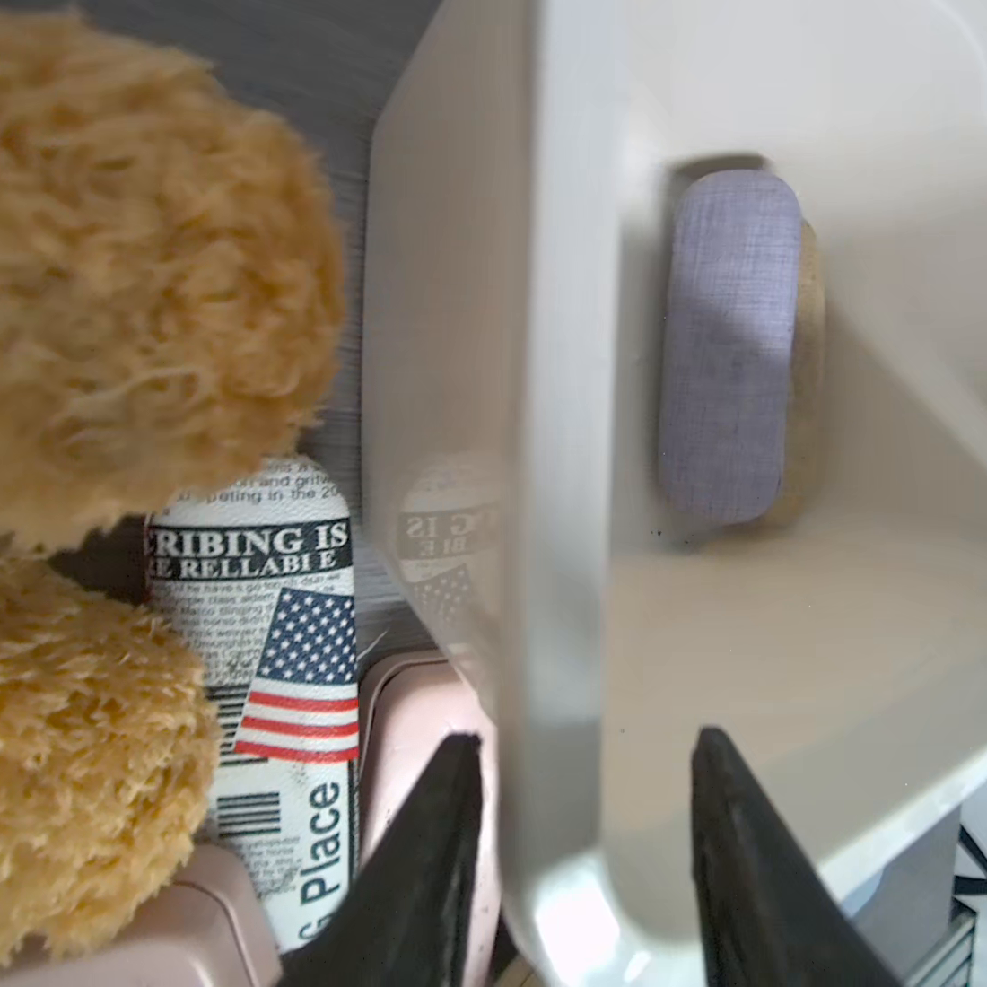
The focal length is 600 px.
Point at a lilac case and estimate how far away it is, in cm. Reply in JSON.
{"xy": [739, 214], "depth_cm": 27.7}
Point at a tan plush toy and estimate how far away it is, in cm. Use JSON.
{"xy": [21, 248], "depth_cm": 6.8}
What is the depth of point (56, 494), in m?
0.09
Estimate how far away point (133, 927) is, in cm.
16.3
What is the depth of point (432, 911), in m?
0.07
